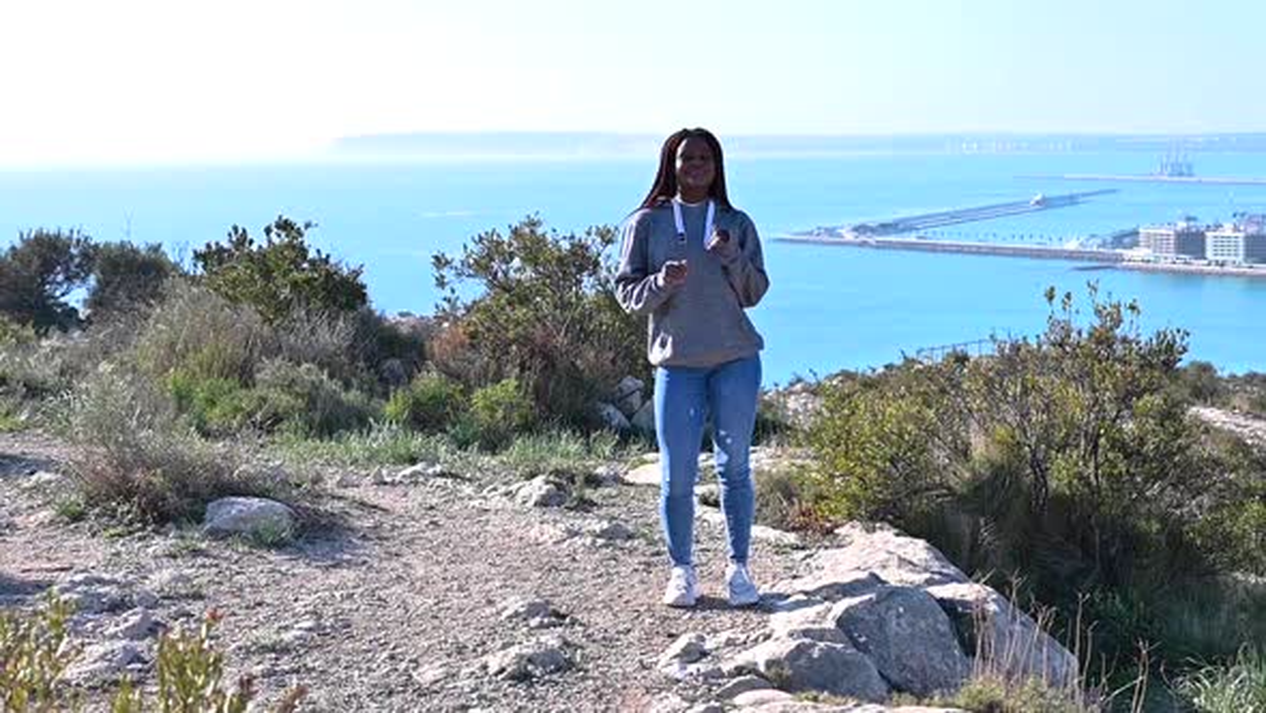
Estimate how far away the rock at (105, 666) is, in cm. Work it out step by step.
Endpoints: (64, 675), (144, 652)
Real span ≈ 25.4 cm
Span in pixels = √((144 - 64)² + (675 - 652)²) = 83 px
Focal length ≈ 1470 px
Distance from the camera = focal length × real span / span in pixels = 1470 × 25.4 / 83 = 449.9 cm
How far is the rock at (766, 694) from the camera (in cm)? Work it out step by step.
Endpoints: (731, 704), (790, 694)
Real span ≈ 17.6 cm
Span in pixels = √((790 - 731)² + (704 - 694)²) = 60 px
Distance from the camera = focal length × real span / span in pixels = 1470 × 17.6 / 60 = 431.2 cm
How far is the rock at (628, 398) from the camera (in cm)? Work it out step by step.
Endpoints: (642, 380), (620, 412)
Real span ≈ 30.0 cm
Span in pixels = √((642 - 620)² + (412 - 380)²) = 39 px
Distance from the camera = focal length × real span / span in pixels = 1470 × 30.0 / 39 = 1130.8 cm
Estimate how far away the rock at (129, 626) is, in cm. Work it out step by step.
Endpoints: (107, 636), (152, 612)
Real span ≈ 17.1 cm
Span in pixels = √((152 - 107)² + (636 - 612)²) = 51 px
Distance from the camera = focal length × real span / span in pixels = 1470 × 17.1 / 51 = 492.9 cm
